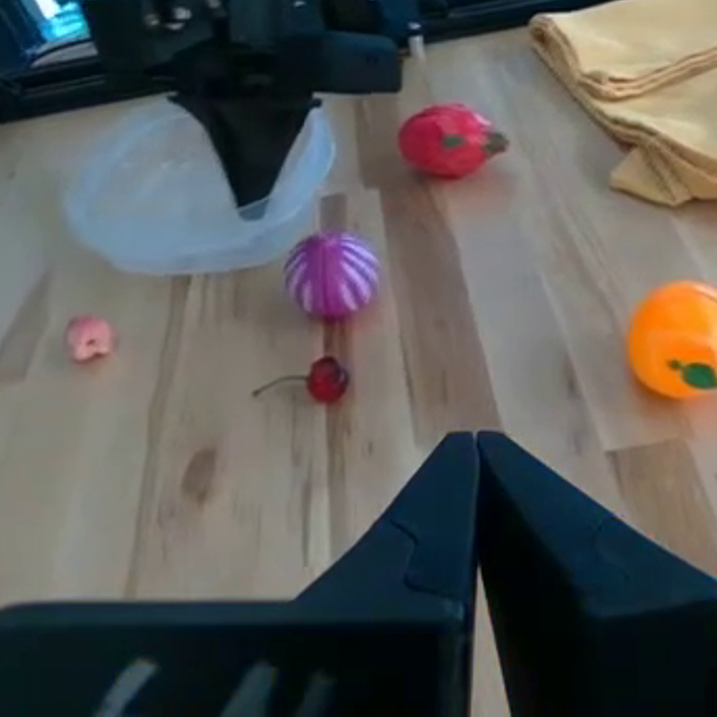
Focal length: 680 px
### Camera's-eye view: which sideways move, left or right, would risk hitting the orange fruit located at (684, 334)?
Right.

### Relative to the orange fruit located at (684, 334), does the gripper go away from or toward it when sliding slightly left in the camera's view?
Away from.

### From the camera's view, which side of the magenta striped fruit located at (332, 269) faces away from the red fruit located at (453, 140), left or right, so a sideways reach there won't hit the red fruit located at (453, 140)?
Left.

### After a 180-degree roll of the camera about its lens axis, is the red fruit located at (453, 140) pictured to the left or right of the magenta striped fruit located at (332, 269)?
Left.

